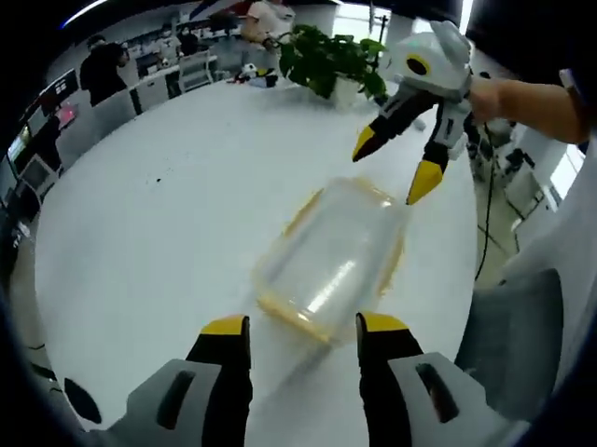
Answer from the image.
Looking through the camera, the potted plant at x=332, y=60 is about forty-two centimetres away.
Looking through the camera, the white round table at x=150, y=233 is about twenty-four centimetres away.
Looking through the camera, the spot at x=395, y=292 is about twenty-three centimetres away.
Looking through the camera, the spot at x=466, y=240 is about thirty centimetres away.
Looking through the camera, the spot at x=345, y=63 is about forty-three centimetres away.
